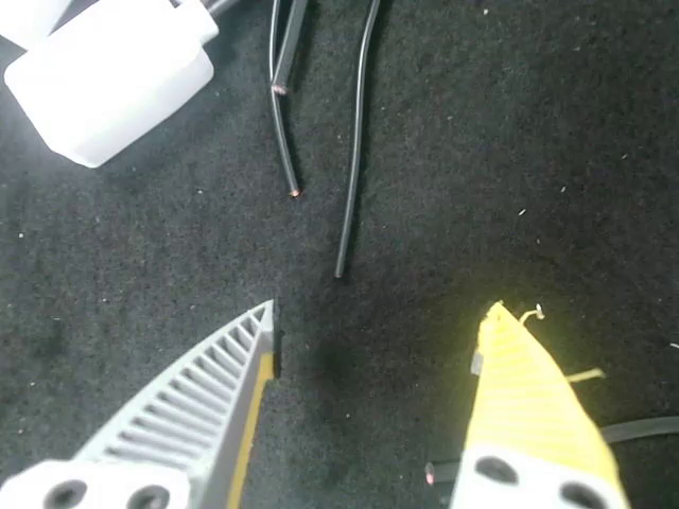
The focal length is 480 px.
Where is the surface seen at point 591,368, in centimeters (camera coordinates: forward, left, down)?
(13.5, -7.4, 3.3)

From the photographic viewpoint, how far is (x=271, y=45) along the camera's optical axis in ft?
0.488

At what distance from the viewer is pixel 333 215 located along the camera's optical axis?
0.478 feet

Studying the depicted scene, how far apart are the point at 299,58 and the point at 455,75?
48mm

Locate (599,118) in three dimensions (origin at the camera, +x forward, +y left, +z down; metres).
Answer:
(0.142, -0.080, -0.038)

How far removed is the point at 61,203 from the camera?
15.4cm

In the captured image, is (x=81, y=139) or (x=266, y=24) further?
(x=266, y=24)

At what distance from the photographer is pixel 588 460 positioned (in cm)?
7.8

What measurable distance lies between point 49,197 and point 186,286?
0.054m

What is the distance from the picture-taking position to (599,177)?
0.140m

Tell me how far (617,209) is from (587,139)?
0.87 inches

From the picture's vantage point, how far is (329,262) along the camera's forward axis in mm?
145

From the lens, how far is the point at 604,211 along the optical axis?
139 mm

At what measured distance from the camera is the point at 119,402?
147 millimetres

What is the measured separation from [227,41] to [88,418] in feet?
0.407

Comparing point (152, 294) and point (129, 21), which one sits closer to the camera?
point (129, 21)

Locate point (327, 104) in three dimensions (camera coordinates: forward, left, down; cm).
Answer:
(14.9, 0.0, -4.5)

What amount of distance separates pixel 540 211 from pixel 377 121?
55 mm

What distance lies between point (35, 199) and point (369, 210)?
0.107 metres

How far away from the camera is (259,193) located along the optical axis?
148 millimetres

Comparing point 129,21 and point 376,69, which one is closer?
point 129,21
